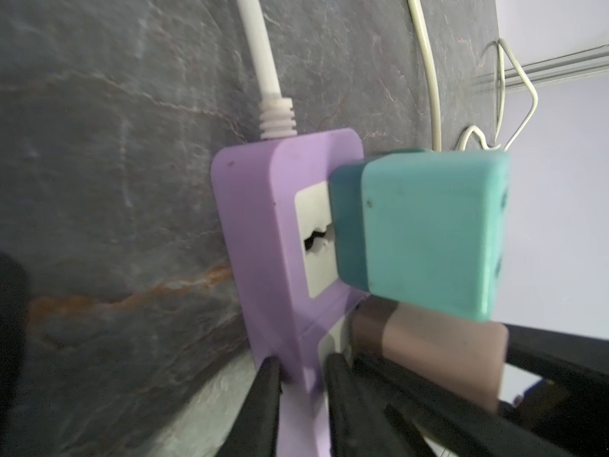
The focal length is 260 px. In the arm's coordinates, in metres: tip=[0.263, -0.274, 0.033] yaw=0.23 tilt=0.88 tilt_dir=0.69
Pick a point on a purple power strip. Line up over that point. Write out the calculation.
Purple power strip: at (263, 172)
Going straight down, the gripper lands at: (295, 373)
Offset right in the image ≈ -0.019 m
Offset up in the image ≈ 0.066 m
Image right, in the arm's axes = (cos(yaw), sin(yaw)) = (cos(0.23), sin(0.23)) = (0.974, 0.228)
Image up, in the arm's axes = (-sin(yaw), cos(yaw)) = (-0.228, 0.974)
Move = offset right × image right + offset up × image up = -0.019 × (0.974, 0.228) + 0.066 × (-0.228, 0.974) = (-0.034, 0.060) m
Target = tip + move = (0.263, -0.274) + (-0.034, 0.060) = (0.229, -0.214) m
Length of the move = √((-0.034)² + 0.060²) = 0.069 m
Lined up before moving (within 0.02 m)? 0.069 ≥ 0.02, so no
